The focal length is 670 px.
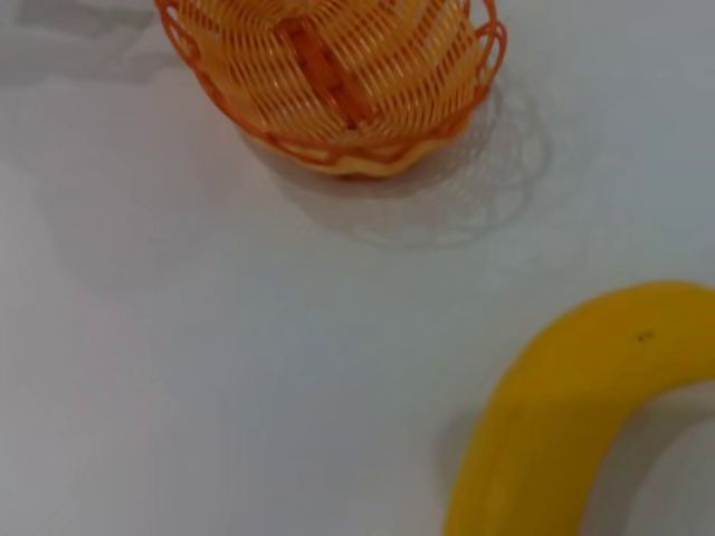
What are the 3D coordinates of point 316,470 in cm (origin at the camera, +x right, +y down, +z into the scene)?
(-1.6, 6.6, 22.3)

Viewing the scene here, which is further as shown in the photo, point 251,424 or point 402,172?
point 402,172

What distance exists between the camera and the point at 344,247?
27.0 cm

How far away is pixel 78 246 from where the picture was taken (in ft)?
0.901

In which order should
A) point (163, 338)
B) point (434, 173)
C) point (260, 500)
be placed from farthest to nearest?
point (434, 173)
point (163, 338)
point (260, 500)

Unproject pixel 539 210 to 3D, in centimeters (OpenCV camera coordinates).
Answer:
(7.1, -2.4, 27.7)

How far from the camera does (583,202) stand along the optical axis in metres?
0.278

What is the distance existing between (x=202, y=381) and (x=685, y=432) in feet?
0.539

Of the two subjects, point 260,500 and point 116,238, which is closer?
point 260,500

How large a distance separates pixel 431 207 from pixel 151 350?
0.123m

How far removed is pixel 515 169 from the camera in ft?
0.948

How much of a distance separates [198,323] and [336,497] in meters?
0.083

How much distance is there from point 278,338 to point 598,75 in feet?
0.639

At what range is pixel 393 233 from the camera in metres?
0.273

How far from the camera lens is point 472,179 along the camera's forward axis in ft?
0.941

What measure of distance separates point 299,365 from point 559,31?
21.3 cm

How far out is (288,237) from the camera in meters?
0.273

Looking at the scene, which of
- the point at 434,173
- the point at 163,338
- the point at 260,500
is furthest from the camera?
the point at 434,173

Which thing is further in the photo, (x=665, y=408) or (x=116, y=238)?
(x=116, y=238)

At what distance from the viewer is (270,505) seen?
0.713 ft

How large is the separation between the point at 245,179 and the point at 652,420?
0.183 m

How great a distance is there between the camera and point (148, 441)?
230mm

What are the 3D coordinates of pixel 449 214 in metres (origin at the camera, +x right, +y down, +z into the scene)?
(0.035, -0.022, 0.277)
